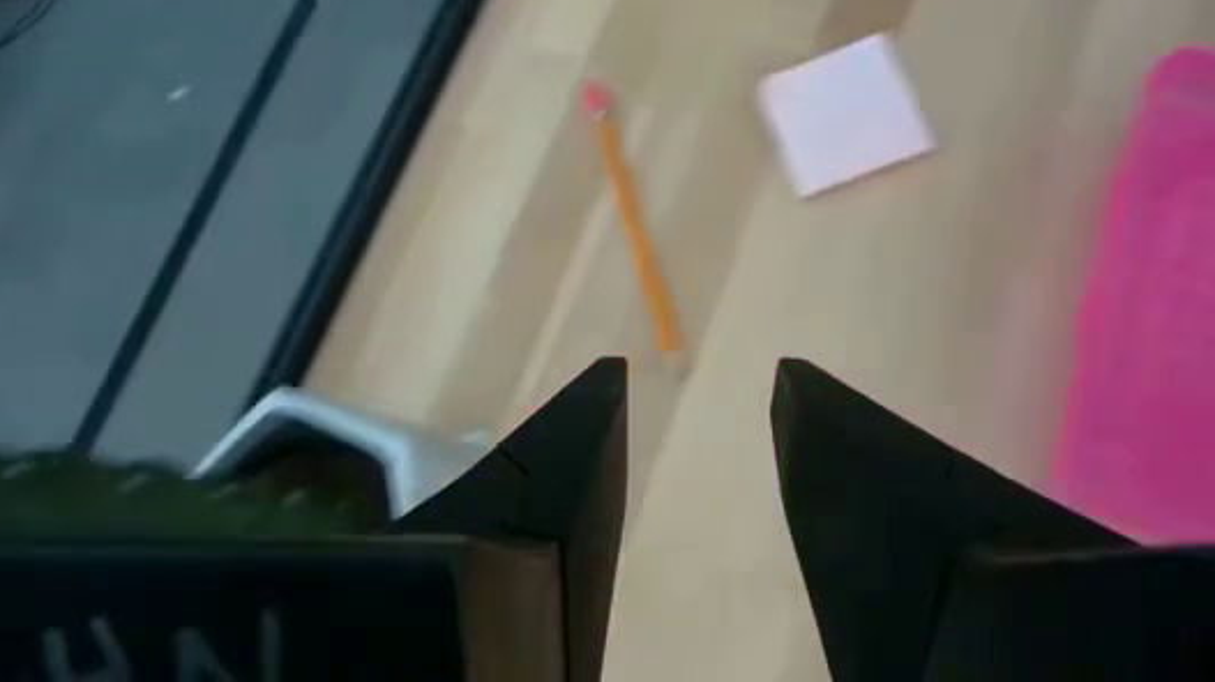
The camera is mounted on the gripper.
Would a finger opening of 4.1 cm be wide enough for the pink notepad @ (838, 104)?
No.
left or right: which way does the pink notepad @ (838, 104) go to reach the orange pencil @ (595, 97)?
Left.
